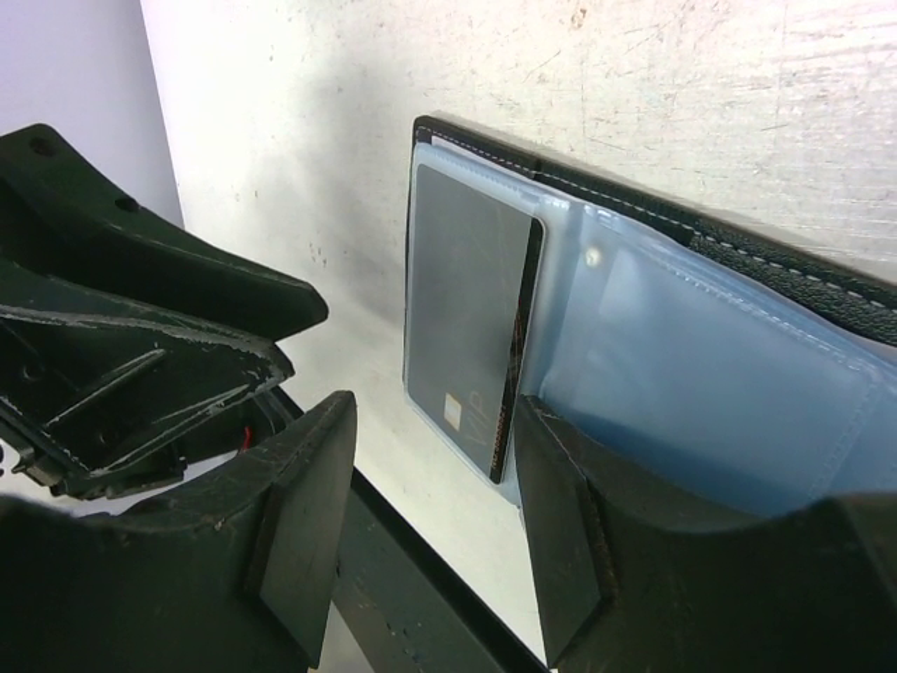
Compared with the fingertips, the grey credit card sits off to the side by 11 mm to the right.
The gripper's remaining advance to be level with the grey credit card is 33 mm.
